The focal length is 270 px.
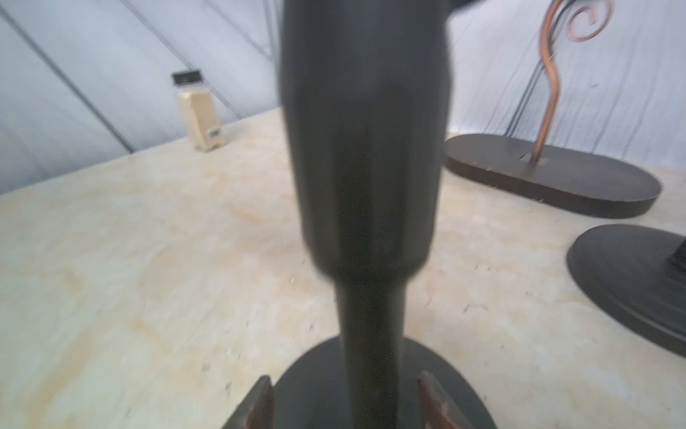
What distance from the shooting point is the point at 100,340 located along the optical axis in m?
0.17

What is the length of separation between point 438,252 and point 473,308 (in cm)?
5.5

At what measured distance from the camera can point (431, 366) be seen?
0.422 ft

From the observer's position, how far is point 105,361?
0.523 feet

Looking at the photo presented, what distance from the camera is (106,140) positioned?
1.424ft

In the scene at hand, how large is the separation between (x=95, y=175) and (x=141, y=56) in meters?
0.20

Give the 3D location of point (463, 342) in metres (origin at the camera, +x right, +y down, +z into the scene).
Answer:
(0.073, 0.073, 0.158)

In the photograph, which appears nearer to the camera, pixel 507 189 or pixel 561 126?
pixel 507 189

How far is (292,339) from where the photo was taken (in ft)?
0.54

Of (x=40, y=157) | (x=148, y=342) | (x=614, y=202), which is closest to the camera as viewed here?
(x=148, y=342)

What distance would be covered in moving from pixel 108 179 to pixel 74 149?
9.4 centimetres

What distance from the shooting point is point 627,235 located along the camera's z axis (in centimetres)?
21.0

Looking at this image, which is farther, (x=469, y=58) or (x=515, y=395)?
(x=469, y=58)

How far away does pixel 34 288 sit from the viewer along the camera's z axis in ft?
0.70

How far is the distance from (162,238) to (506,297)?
29.8 cm

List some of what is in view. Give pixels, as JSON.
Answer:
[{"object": "pole", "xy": [366, 137]}]

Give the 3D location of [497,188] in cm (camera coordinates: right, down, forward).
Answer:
(17.5, -2.7, 30.2)

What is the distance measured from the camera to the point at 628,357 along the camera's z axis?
0.15m
